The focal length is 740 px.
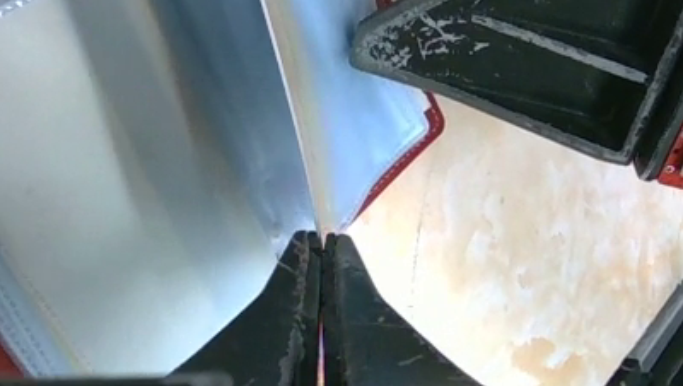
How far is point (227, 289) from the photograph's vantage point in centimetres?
18.8

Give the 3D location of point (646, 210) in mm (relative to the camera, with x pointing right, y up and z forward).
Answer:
(147, -8, 361)

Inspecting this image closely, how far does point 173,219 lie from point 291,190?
0.117 feet

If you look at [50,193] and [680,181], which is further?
[680,181]

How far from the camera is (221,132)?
0.187 meters

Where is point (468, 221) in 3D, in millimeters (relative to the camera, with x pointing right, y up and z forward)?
(45, -10, 263)

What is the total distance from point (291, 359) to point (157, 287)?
9.6 centimetres

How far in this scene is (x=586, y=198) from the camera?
32.1 centimetres

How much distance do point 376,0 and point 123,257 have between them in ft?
0.359

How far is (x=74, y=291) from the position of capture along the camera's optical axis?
16.2 centimetres

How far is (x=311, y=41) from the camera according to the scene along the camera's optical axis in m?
0.203

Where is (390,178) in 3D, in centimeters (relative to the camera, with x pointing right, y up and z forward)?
(1.5, 0.5, 23.1)

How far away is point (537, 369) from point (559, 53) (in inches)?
5.80

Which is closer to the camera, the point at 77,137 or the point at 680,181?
the point at 77,137

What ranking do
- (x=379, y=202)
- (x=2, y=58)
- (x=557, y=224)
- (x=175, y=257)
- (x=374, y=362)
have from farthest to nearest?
(x=557, y=224), (x=379, y=202), (x=175, y=257), (x=2, y=58), (x=374, y=362)

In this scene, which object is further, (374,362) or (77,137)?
(77,137)

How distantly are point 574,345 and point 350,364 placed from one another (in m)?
0.251

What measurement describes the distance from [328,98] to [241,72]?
0.029 m

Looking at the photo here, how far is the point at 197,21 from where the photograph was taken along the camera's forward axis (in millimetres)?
182

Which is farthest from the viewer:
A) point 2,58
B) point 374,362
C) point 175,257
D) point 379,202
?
point 379,202

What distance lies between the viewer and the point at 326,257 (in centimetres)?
13.2

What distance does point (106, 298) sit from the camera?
0.546 ft

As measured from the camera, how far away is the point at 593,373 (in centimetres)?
32.2
